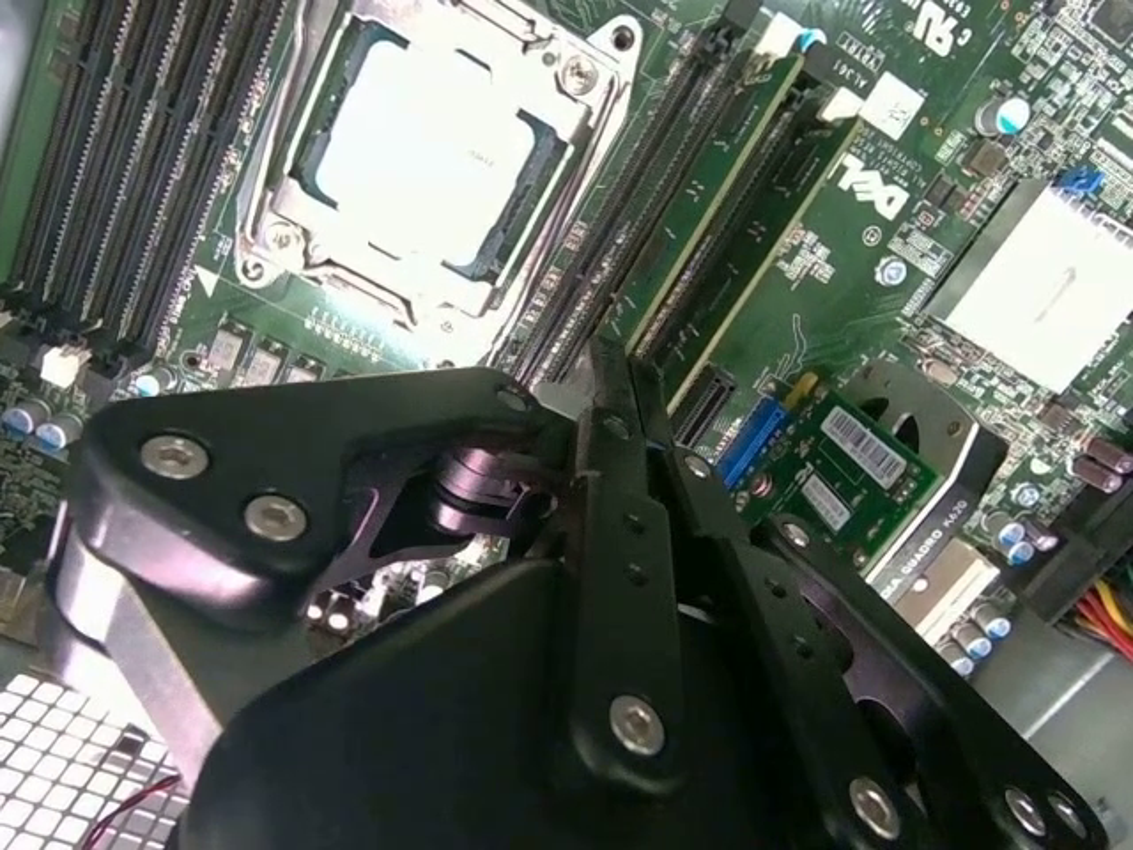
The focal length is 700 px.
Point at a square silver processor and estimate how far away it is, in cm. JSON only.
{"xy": [1040, 291], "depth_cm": 18.2}
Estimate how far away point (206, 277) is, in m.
0.183
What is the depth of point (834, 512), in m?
0.156
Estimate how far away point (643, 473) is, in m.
0.115
